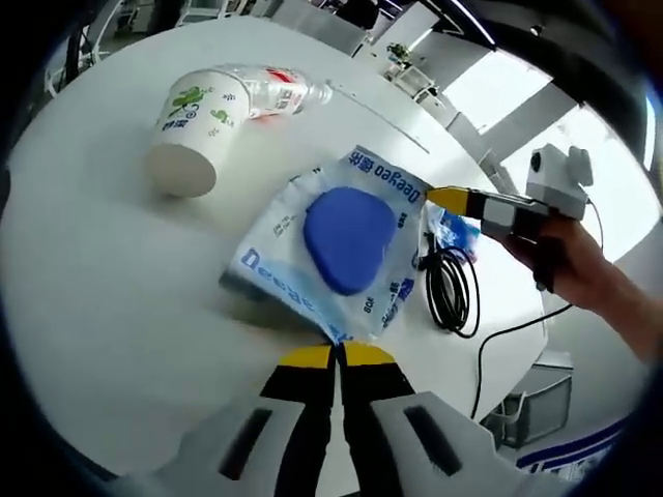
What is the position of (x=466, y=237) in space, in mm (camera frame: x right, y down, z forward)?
(213, -16, 318)

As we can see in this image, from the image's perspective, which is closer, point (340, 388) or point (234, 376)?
point (234, 376)

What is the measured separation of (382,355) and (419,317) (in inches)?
4.87

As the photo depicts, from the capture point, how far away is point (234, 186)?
14.8 centimetres

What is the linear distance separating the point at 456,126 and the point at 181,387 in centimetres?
164.0

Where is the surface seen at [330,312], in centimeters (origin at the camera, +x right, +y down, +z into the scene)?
(-0.4, 4.0, 13.2)

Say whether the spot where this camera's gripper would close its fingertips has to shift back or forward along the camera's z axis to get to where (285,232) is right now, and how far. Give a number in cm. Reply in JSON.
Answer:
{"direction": "forward", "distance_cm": 1.9}

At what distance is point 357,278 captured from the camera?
0.499ft

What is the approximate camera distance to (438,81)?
3324mm

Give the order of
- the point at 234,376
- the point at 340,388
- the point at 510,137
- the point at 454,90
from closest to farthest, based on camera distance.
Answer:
1. the point at 234,376
2. the point at 340,388
3. the point at 510,137
4. the point at 454,90

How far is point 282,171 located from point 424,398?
188 mm

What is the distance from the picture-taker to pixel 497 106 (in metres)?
2.171

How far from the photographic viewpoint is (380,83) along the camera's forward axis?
2.022ft

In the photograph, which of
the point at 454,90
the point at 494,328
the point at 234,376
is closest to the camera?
the point at 234,376

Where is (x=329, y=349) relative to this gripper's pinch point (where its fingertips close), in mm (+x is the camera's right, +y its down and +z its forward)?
(-1, -1, -26)

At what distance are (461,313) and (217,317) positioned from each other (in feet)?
0.858

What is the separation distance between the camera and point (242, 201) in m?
0.147

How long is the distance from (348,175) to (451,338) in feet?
0.702

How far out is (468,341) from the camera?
0.770ft

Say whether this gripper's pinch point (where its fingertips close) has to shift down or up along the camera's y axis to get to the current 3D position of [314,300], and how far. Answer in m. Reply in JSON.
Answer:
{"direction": "up", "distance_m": 0.018}

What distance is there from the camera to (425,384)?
0.543 ft

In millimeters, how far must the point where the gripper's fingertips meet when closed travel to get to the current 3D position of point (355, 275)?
44

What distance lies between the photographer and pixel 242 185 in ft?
0.499

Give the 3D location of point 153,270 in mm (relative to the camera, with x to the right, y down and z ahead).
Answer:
(-107, 14, 93)

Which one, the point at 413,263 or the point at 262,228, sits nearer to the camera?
the point at 262,228

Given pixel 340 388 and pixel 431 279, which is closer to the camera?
pixel 340 388

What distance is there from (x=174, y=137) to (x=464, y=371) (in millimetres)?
346
